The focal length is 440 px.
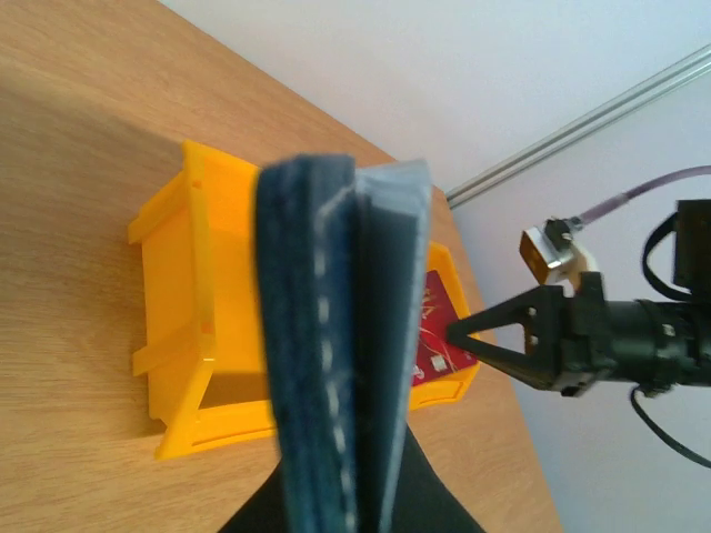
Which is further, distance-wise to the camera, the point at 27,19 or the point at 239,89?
the point at 239,89

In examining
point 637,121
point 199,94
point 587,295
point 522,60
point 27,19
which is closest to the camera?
point 587,295

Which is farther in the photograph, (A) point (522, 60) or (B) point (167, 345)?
(A) point (522, 60)

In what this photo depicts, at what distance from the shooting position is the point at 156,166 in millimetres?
341

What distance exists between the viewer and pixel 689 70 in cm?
68.9

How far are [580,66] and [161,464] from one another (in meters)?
0.743

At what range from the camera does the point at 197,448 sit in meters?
0.238

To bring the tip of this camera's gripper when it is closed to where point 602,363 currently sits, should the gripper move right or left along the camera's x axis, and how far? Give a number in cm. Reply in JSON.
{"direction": "right", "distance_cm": 15.0}

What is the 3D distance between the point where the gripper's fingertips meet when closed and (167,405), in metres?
0.184

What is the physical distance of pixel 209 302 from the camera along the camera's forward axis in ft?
0.746

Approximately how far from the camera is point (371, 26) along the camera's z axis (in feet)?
1.700

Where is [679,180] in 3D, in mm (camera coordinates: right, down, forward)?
(518, -131, 682)

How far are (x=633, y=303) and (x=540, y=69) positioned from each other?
18.95 inches

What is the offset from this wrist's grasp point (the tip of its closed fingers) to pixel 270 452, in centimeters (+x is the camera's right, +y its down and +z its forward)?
(-5.9, 10.2, 21.5)

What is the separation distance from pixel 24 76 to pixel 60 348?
0.188m

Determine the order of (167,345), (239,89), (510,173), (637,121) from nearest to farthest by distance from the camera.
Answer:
(167,345) → (239,89) → (637,121) → (510,173)

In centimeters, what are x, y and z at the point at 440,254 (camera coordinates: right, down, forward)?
(10.7, -1.0, 52.5)

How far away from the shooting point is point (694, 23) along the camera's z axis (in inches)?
24.89

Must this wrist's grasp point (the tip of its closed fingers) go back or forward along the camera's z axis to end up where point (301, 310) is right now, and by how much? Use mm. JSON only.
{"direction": "back", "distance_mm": 44}

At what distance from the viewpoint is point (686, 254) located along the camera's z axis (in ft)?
0.919

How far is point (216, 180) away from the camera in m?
0.295

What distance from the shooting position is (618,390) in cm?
67.4

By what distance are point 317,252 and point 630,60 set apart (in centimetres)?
82.2

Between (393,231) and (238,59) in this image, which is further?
(238,59)

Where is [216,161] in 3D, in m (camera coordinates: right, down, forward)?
(-0.087, -0.065, 0.279)

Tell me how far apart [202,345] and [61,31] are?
0.283m

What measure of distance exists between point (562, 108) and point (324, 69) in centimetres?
43.6
